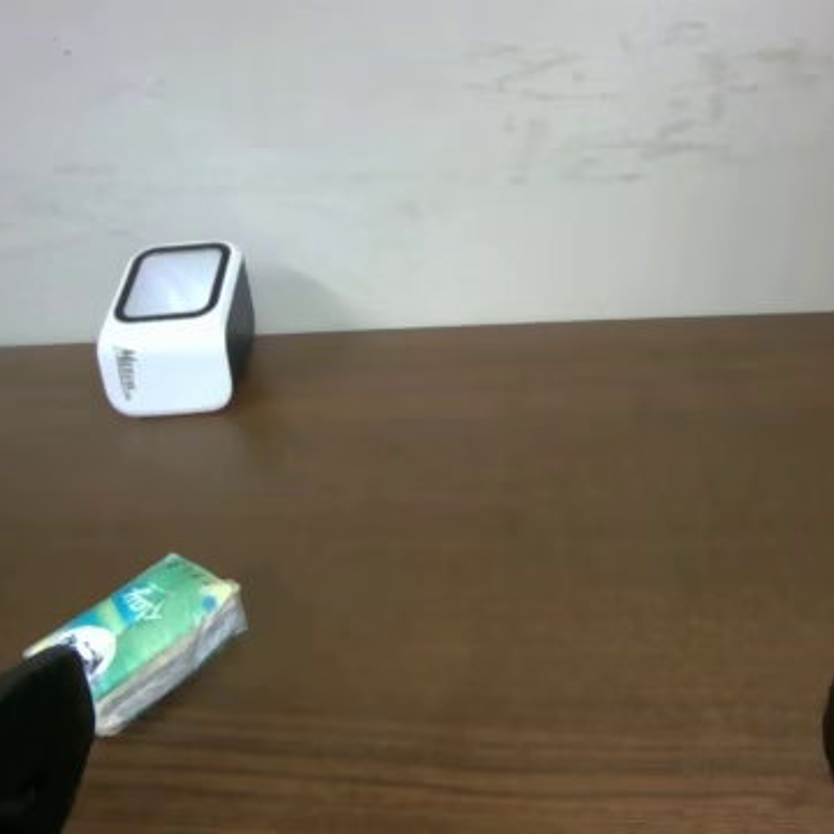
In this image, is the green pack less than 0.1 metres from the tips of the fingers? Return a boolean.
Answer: False
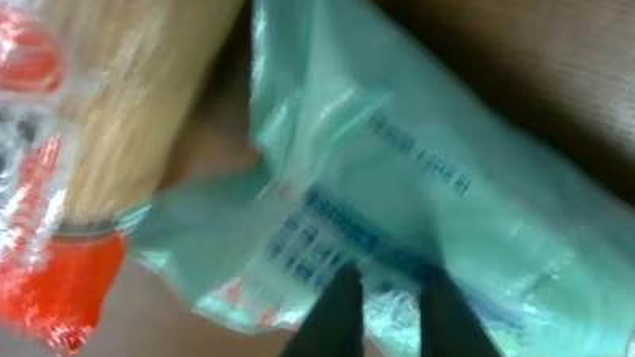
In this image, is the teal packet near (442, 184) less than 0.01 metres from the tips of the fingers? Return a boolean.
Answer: False
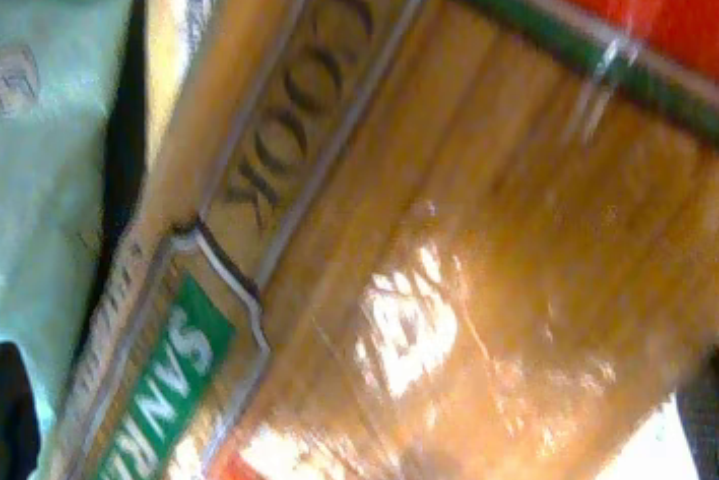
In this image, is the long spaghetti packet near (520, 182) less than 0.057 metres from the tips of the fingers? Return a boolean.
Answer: True
